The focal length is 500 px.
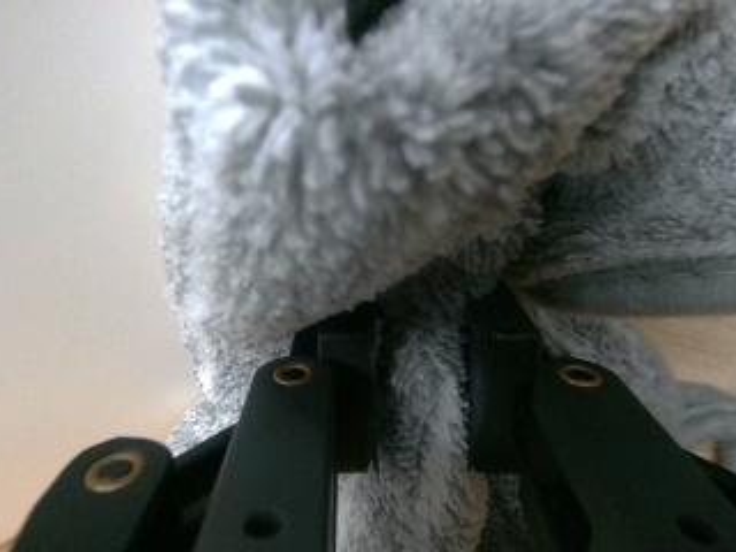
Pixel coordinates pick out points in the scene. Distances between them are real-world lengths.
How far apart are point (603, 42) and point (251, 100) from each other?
0.153ft

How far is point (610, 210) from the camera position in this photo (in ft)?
0.286

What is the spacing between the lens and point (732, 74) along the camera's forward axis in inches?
3.02

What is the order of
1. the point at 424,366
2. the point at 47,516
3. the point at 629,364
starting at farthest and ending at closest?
the point at 629,364 → the point at 424,366 → the point at 47,516

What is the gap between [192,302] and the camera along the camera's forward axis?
0.282 ft

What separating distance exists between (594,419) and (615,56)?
4.8 cm

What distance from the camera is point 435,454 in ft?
0.259

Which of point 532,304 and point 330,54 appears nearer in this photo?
point 330,54

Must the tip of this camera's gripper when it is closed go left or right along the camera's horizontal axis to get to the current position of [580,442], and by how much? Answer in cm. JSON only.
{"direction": "right", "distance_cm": 1.8}

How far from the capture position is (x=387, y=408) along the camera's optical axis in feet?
0.269

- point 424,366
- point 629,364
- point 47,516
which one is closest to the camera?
point 47,516

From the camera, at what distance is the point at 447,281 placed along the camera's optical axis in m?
0.085

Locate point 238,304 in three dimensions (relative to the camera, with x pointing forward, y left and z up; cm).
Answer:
(8.1, 2.1, -0.5)

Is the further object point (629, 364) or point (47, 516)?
point (629, 364)

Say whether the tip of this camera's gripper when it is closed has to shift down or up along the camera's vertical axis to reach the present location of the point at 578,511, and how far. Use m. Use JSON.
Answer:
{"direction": "down", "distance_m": 0.018}

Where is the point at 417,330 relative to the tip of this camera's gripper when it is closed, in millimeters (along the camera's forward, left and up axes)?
(-29, -2, -3)

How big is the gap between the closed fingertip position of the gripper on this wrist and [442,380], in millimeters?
35

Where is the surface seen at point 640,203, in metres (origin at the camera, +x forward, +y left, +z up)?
(0.086, -0.046, 0.012)

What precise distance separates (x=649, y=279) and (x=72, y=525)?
91 millimetres

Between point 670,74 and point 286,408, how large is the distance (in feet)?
0.243

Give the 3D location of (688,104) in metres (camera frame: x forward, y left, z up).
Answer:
(0.078, -0.050, 0.027)

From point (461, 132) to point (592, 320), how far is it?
52 mm

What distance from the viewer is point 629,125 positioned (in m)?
0.079

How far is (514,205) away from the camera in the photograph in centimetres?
8.3

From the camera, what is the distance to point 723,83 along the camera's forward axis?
7.7cm

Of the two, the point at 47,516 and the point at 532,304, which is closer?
the point at 47,516
